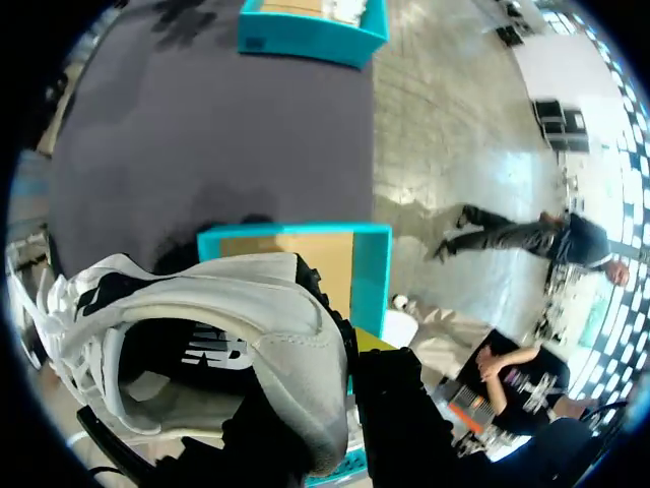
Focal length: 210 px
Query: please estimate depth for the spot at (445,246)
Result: Roughly 1.745 m from the viewpoint.
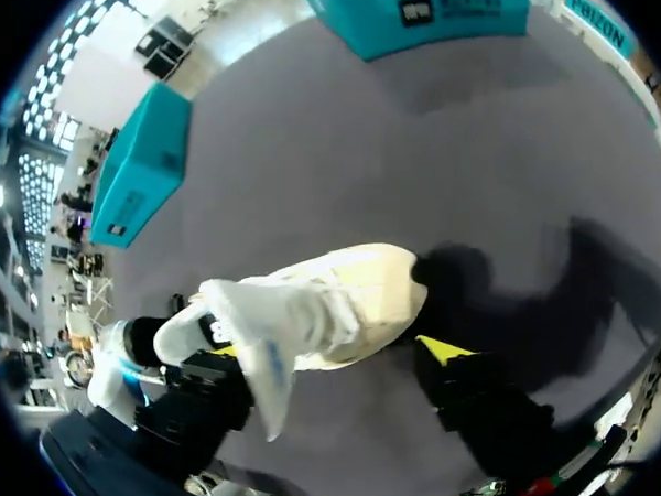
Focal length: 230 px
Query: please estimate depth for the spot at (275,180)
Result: Roughly 0.295 m from the viewpoint.
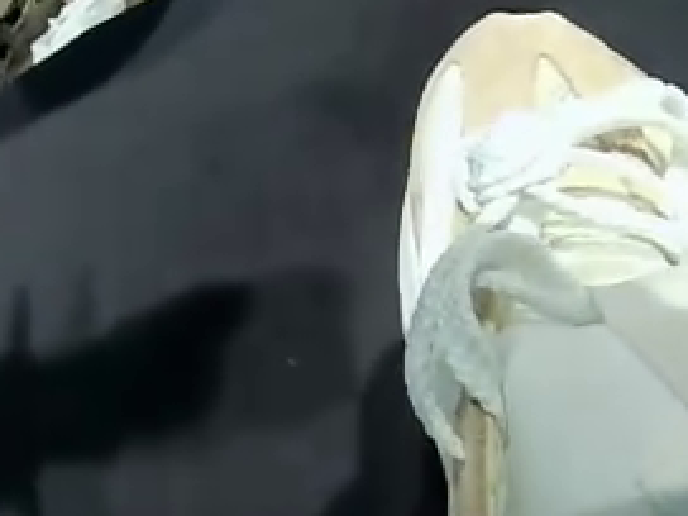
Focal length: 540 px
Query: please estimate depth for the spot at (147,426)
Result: Roughly 0.217 m from the viewpoint.
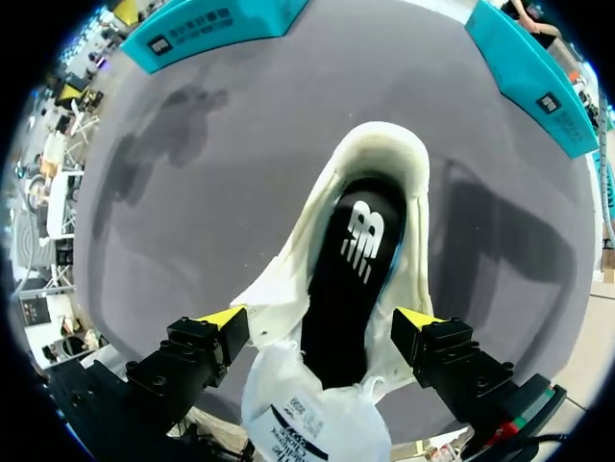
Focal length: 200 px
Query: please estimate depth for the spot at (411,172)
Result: Roughly 0.094 m from the viewpoint.
